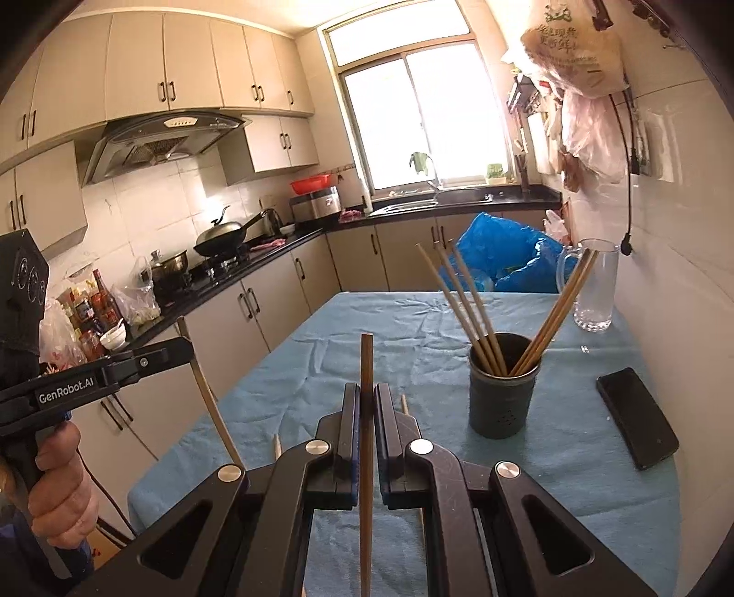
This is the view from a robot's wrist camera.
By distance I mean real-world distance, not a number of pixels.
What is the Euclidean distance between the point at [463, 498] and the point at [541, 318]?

0.5 metres

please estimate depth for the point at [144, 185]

1.1 metres

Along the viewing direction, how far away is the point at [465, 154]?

1.7 metres

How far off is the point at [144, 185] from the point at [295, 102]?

1.3 metres

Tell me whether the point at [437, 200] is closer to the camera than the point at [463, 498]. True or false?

False

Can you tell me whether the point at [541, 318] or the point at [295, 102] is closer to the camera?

The point at [541, 318]

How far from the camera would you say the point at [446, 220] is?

1.4 metres

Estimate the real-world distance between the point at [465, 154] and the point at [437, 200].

0.6 metres

